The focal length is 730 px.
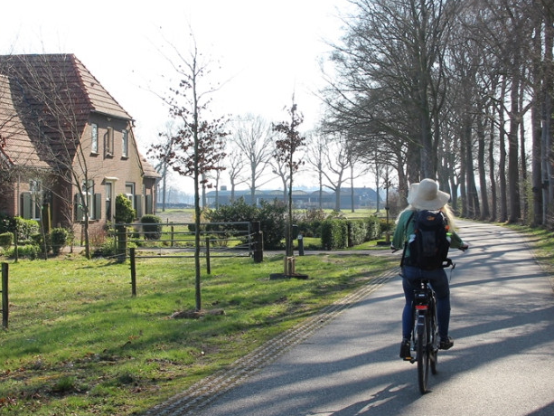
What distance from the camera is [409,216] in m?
7.38

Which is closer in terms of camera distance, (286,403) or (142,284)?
(286,403)

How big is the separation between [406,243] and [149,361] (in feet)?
10.8

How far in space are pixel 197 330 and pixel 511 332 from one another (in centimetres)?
436

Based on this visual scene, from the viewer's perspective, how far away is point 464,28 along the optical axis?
31.3 m

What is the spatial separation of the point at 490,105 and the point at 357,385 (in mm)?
34961

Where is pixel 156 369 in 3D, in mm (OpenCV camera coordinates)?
(-1319, 1771, 7984)

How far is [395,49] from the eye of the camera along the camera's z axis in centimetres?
3468

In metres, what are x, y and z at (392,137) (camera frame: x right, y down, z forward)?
(6.06, -3.67, 38.43)

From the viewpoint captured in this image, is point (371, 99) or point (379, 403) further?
point (371, 99)

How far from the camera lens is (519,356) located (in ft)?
27.3

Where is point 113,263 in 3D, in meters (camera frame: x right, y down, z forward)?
(-5.22, 1.77, 23.21)

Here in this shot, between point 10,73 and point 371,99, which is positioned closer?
point 10,73

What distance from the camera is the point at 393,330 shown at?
1021cm

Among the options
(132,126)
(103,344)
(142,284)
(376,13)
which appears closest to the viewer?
(103,344)

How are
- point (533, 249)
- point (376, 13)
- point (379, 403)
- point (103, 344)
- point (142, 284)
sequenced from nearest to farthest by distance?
1. point (379, 403)
2. point (103, 344)
3. point (142, 284)
4. point (533, 249)
5. point (376, 13)

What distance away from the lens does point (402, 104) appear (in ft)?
117

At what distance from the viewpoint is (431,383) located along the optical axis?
7.09 metres

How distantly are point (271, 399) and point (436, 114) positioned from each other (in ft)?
98.1

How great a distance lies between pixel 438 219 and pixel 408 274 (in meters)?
0.61

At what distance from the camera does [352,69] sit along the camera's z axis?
35.5 metres

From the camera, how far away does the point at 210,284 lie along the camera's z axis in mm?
16709

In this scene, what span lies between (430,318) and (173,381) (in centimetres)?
270
